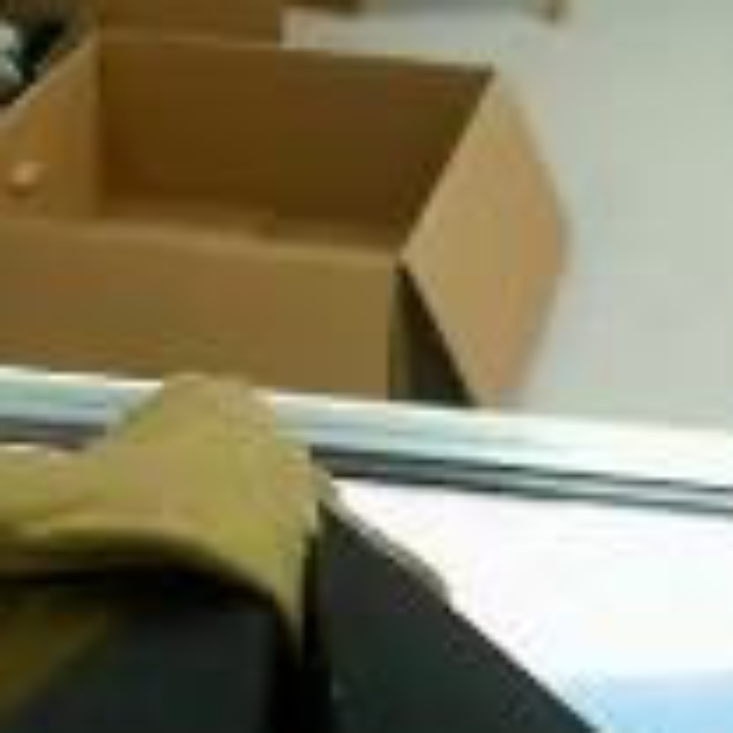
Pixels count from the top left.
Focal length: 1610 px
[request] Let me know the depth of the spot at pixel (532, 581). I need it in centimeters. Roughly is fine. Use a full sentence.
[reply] Seen from the camera, the spot at pixel (532, 581) lies at a depth of 110 cm.
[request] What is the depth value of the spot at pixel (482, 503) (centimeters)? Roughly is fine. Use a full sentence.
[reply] Looking through the camera, the spot at pixel (482, 503) is about 117 cm away.
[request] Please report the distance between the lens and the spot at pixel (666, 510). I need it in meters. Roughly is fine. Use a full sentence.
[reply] The z-distance from the camera to the spot at pixel (666, 510) is 1.16 m.
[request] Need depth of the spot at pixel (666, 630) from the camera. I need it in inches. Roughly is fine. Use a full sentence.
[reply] From the lens, the spot at pixel (666, 630) is about 42 in away.
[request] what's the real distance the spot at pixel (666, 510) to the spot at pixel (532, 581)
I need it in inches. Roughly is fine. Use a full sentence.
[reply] The segment joining the spot at pixel (666, 510) and the spot at pixel (532, 581) has a length of 5 in.
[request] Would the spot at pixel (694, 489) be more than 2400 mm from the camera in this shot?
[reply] Nope
